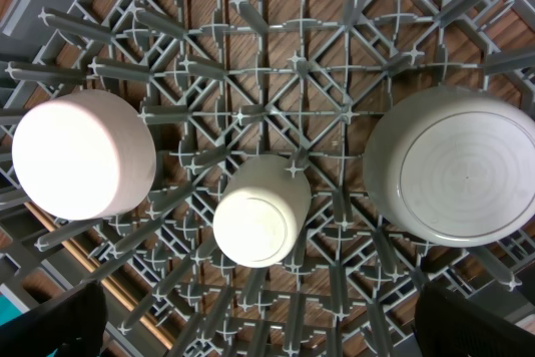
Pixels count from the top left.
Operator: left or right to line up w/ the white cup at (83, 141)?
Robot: left
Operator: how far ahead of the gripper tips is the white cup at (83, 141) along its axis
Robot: 17 cm
